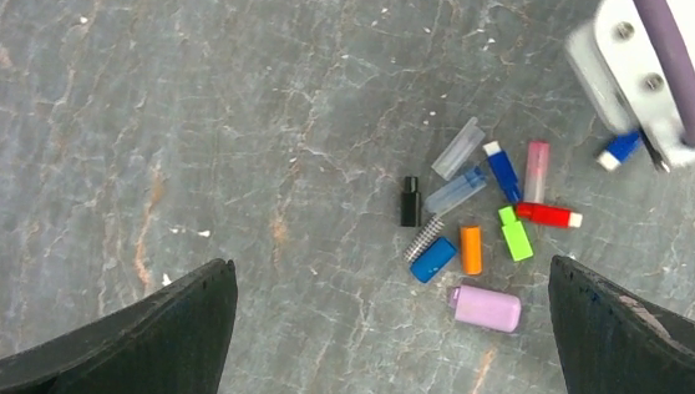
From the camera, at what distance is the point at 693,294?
31.9cm

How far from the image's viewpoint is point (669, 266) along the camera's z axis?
0.322m

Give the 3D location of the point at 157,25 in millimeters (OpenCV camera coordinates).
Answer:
(-137, -125, 406)

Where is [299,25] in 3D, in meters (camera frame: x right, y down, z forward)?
(-0.032, -0.119, 0.379)

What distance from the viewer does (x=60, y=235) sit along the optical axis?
43.1 cm

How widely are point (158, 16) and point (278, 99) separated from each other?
0.111m

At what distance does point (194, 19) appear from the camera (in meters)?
0.399

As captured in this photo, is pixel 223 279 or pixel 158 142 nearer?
pixel 223 279

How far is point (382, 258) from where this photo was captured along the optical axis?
369mm

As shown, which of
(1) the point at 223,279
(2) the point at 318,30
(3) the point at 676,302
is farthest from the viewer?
(2) the point at 318,30

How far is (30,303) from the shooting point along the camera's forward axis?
1.442 feet

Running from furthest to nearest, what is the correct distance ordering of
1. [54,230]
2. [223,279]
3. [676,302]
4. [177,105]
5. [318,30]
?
1. [54,230]
2. [177,105]
3. [318,30]
4. [676,302]
5. [223,279]

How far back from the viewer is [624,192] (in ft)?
1.076

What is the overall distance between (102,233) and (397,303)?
230mm

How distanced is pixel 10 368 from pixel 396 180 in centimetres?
29.6

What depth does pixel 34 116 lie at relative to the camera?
1.425 feet

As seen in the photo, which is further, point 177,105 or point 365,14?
point 177,105

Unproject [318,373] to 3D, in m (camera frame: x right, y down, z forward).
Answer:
(-0.020, 0.125, 0.382)

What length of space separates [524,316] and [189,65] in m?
0.293

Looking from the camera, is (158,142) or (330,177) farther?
(158,142)

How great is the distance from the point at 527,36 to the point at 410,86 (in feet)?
0.271

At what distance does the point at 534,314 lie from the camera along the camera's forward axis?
0.344m

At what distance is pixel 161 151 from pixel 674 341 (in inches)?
14.99
